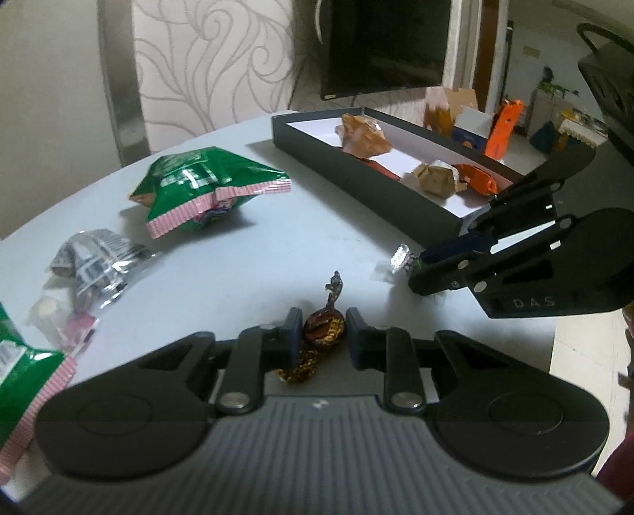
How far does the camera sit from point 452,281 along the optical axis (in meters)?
0.151

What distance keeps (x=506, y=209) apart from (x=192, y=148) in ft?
1.327

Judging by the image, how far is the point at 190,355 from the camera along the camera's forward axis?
7.8 cm

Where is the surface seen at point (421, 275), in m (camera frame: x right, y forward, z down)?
(0.062, 0.177, 0.019)

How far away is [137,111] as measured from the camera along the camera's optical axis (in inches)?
14.71

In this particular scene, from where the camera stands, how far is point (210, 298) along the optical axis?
180 millimetres

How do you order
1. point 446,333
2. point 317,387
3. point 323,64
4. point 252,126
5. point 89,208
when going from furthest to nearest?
point 323,64
point 252,126
point 89,208
point 317,387
point 446,333

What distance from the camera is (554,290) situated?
87mm

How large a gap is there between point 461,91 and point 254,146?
144.8 cm

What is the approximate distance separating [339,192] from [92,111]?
0.405m

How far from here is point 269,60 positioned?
1.927 ft

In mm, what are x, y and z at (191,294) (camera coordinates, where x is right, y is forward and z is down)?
(-88, 181, 34)

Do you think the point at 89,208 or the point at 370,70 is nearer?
the point at 89,208

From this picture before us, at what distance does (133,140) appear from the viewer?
39.4cm

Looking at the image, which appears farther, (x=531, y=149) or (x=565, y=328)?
(x=531, y=149)

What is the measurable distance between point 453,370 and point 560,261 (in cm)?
7.1

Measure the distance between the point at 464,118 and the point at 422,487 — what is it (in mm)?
1543

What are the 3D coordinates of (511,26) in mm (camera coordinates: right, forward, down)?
(3056, 2963, -3520)

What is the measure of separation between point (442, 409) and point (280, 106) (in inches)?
29.71

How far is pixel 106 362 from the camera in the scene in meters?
0.131

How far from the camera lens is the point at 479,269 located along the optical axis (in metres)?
0.133

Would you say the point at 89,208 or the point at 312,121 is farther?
the point at 312,121

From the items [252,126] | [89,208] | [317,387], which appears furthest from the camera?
[252,126]
